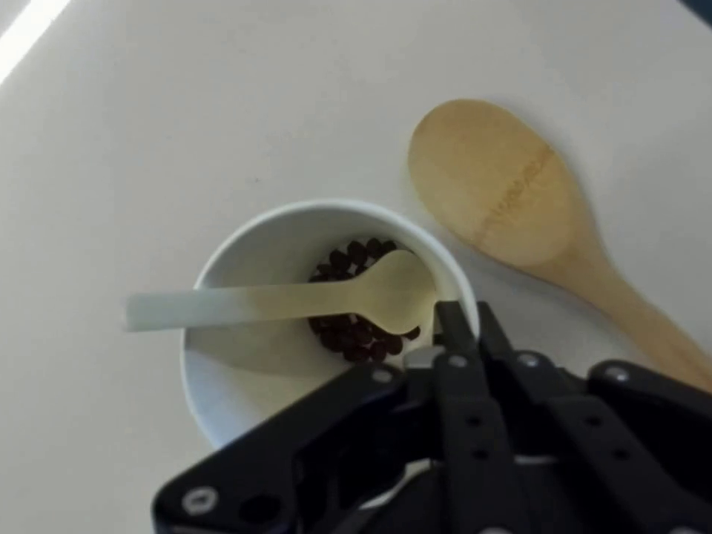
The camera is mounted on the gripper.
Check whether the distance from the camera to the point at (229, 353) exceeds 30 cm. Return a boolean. false
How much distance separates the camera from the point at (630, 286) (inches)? 10.1 in
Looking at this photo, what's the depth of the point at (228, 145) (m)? 0.266 m
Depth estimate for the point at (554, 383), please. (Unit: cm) 11.7 cm
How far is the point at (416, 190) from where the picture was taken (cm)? 25.4 cm
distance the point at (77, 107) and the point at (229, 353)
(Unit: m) 0.161 m
